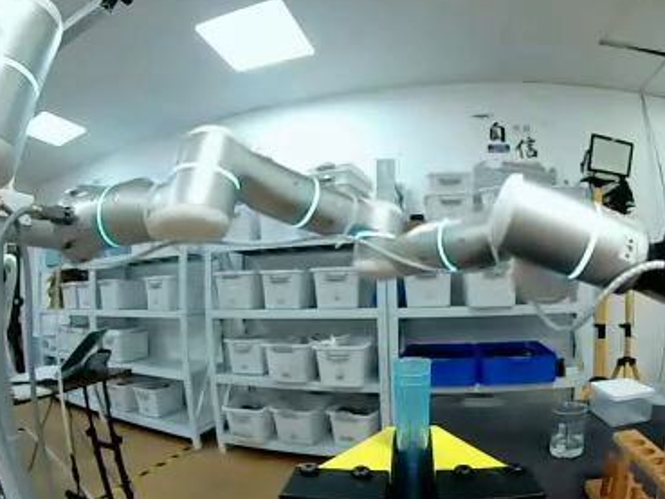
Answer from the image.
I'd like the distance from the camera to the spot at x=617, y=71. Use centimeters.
196.8 centimeters
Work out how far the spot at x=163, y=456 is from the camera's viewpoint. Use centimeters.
214.3 centimeters
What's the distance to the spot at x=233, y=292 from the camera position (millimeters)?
2373 millimeters
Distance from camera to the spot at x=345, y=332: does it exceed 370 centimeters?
No
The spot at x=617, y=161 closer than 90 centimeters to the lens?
No
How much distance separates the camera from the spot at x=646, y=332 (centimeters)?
191.2 centimeters
